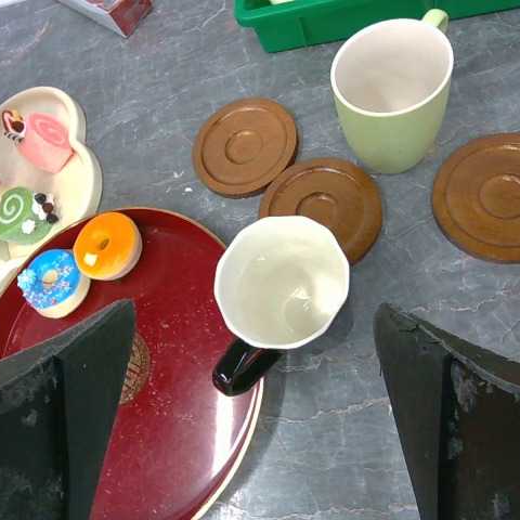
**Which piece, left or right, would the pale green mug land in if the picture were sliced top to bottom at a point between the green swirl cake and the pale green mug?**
Right

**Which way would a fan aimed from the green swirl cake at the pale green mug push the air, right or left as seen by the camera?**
Right

